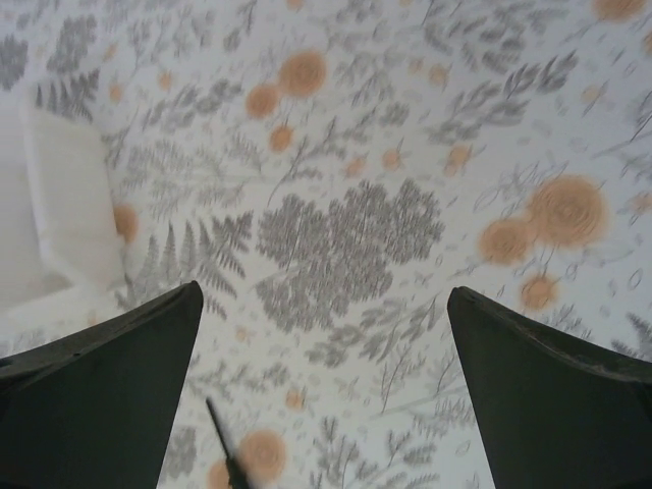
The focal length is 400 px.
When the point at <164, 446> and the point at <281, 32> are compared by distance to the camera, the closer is the point at <164, 446>.
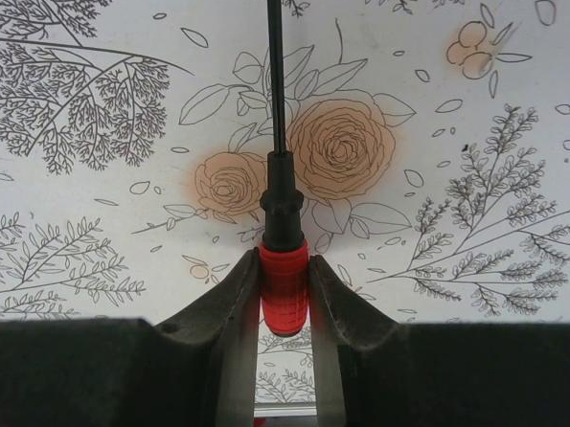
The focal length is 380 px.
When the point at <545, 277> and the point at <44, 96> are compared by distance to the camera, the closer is the point at <44, 96>.
